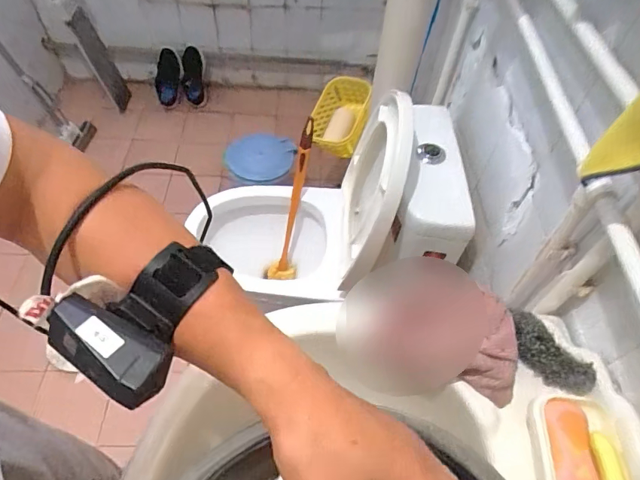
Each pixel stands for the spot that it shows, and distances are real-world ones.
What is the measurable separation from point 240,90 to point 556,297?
200.6 cm

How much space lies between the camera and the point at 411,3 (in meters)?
1.151

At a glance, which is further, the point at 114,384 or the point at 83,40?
the point at 83,40

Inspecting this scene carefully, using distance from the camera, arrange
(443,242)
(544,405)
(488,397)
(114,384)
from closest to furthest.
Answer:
1. (114,384)
2. (544,405)
3. (488,397)
4. (443,242)

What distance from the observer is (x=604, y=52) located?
541 millimetres

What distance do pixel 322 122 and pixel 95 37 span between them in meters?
1.171

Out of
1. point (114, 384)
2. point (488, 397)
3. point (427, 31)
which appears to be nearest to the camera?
point (114, 384)

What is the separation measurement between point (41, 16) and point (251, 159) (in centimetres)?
109.7

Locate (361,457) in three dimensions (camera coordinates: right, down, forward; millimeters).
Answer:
(22, 113, 226)

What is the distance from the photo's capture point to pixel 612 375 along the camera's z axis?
50.5 centimetres

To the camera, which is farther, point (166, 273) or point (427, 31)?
point (427, 31)

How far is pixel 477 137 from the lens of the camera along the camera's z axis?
101.9 centimetres

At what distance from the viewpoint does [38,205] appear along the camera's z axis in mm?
254

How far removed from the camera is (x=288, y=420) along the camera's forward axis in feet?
0.763

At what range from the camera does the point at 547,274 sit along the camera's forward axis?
615 millimetres

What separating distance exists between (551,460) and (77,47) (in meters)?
2.162

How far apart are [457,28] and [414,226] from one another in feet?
1.892

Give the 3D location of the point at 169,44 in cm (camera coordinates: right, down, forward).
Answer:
(-70.3, -91.5, 203.3)

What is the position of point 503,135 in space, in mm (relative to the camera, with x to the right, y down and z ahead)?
(364, -208, 861)

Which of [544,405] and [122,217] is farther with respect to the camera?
[544,405]

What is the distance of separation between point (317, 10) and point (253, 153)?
1.070 metres

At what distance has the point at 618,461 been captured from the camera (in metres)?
0.426

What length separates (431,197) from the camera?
83.1cm
